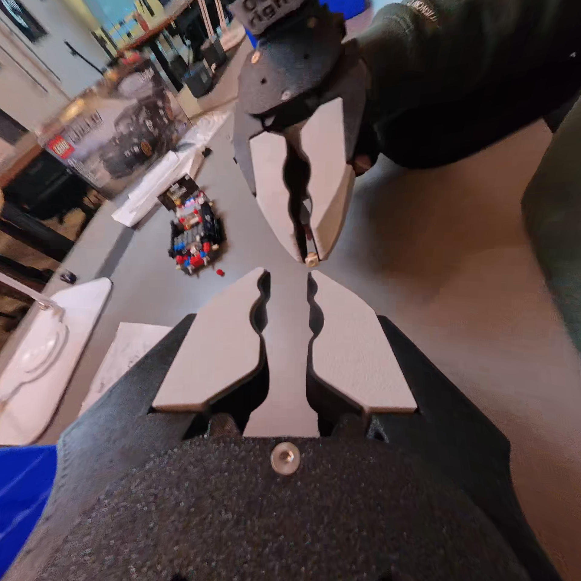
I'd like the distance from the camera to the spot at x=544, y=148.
Around 214 mm.
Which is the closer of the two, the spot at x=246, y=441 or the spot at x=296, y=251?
That would be the spot at x=246, y=441.
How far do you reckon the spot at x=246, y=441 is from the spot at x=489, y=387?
My estimate is 167 mm.
